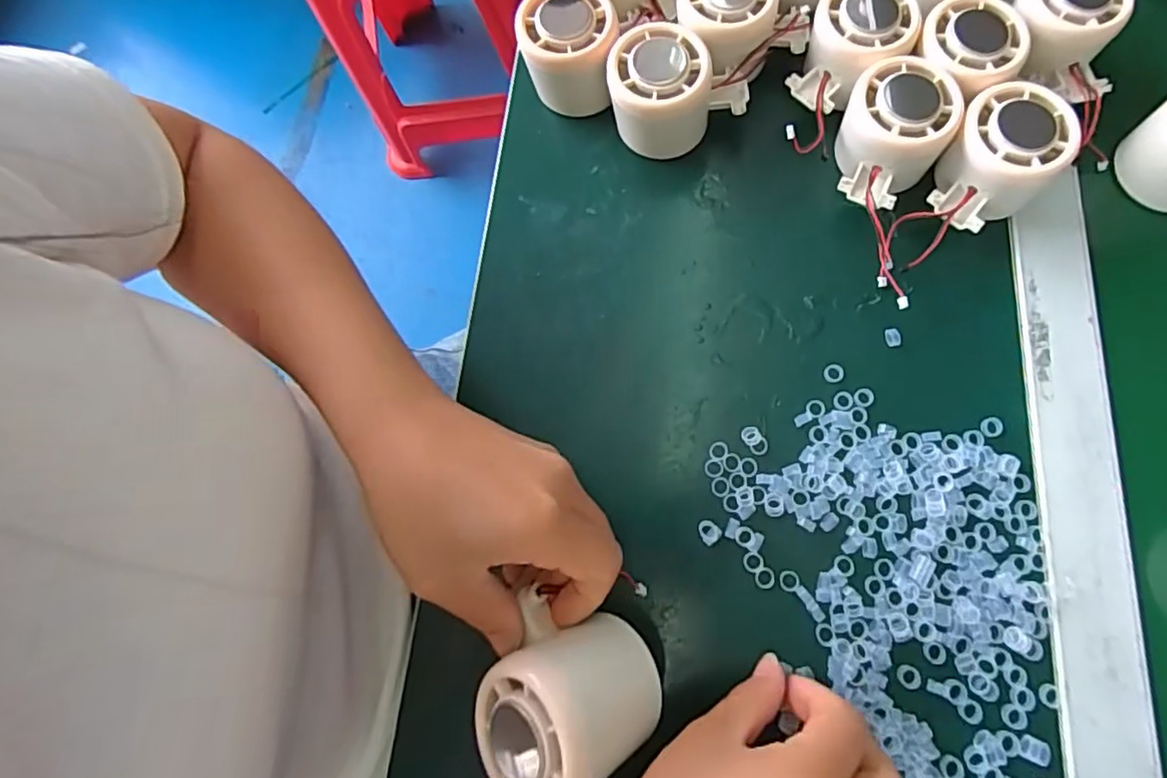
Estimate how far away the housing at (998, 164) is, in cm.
33.7
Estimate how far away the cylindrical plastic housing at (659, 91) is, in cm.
35.5
